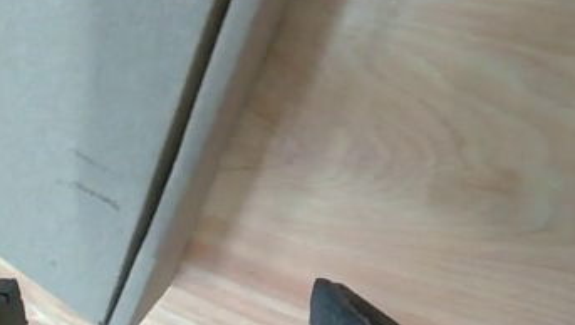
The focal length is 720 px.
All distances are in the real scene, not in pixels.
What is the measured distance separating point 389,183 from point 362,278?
28mm

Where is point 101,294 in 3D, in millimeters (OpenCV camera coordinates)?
(-48, 34, 179)

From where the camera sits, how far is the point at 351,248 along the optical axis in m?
0.19

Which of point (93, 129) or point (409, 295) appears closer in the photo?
point (93, 129)

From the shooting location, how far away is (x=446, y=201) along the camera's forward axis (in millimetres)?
171

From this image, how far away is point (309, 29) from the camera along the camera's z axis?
0.17 meters

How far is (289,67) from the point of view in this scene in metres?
0.17

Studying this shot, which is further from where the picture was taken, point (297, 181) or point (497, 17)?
point (297, 181)

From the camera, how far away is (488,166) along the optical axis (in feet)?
0.54

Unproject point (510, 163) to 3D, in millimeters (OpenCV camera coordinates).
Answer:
(46, 1, 162)

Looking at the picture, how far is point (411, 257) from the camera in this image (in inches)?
7.08

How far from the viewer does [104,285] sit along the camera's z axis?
0.18 metres

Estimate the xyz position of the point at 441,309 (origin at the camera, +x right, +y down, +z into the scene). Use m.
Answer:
(0.037, 0.036, 0.182)

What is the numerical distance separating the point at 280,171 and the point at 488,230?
0.05 meters

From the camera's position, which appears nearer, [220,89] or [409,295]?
[220,89]

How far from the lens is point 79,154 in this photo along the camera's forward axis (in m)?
0.17

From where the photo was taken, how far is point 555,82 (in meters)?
0.15

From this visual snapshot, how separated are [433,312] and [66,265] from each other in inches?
3.69

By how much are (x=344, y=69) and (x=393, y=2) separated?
18 millimetres

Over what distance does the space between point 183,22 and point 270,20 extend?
0.078 feet
